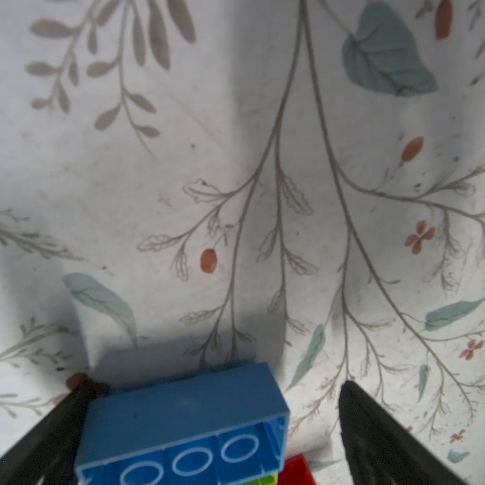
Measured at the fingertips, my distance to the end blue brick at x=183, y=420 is 1.6 centimetres.
